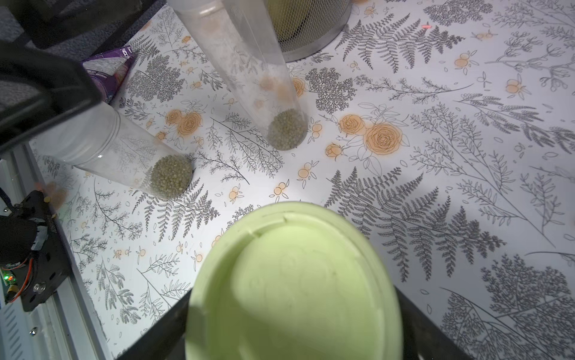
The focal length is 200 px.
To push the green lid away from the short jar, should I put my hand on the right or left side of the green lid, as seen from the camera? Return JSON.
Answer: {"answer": "left"}
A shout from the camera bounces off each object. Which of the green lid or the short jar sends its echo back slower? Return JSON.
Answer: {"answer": "the short jar"}
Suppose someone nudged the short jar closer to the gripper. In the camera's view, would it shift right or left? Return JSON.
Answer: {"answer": "right"}
